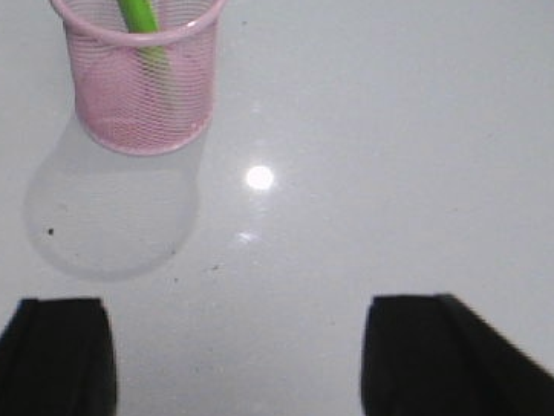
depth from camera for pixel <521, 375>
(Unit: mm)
Roughly 94 mm from the viewpoint.
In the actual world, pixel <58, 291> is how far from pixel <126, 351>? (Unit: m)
They're about 0.046 m apart.
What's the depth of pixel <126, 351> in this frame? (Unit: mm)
About 360 mm from the camera.
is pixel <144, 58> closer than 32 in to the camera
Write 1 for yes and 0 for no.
1
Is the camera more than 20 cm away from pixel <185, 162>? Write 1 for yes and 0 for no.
1
